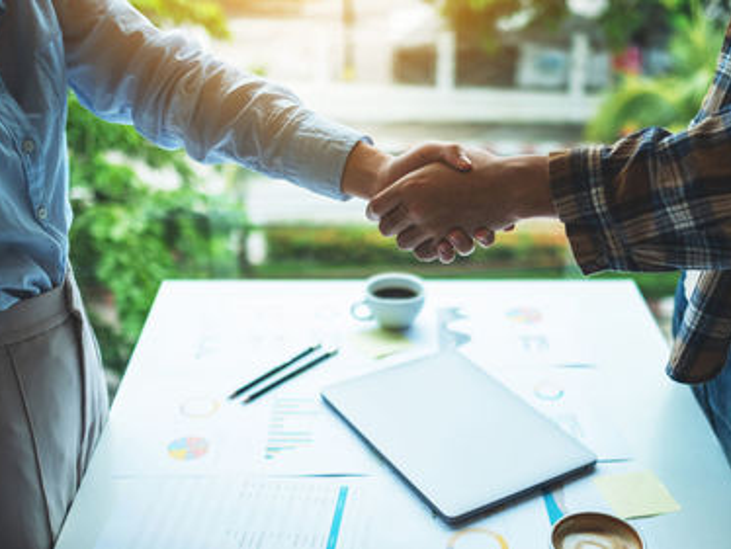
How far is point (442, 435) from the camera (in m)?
0.94
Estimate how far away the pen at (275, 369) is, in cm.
109.5
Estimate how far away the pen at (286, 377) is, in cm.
109.3
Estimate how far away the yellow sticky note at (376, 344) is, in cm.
121.2
